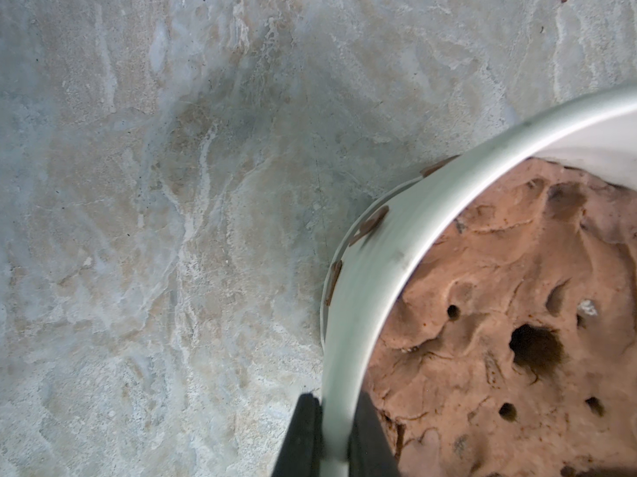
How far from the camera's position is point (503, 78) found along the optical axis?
22.6cm

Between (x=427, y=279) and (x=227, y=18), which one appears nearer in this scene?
(x=427, y=279)

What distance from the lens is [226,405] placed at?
0.827 feet

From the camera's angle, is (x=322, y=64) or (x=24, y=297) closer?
(x=322, y=64)

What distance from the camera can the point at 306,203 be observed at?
0.24 m

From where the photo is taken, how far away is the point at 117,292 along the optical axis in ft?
0.82

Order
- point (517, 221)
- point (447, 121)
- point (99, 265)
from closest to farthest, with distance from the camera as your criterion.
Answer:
point (517, 221), point (447, 121), point (99, 265)

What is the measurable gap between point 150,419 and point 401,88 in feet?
1.08

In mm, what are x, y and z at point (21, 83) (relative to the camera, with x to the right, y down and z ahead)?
(-233, -116, 246)

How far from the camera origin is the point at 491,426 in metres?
0.12

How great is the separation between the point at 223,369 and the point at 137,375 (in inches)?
2.84

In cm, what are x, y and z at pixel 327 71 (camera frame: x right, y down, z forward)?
(0.8, -12.4, 23.3)

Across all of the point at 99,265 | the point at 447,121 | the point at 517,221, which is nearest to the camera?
the point at 517,221

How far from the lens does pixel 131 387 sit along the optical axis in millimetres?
255

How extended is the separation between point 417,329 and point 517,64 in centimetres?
22.9

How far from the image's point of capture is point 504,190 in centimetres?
10.8

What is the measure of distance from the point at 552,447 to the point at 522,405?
2.1 centimetres

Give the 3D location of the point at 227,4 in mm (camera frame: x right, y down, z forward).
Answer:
(-70, -172, 234)

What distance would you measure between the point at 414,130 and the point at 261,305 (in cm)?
18.4

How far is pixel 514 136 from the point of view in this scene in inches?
2.53

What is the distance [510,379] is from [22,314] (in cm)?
35.2

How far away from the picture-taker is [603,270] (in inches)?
4.36

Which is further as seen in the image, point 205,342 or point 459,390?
point 205,342
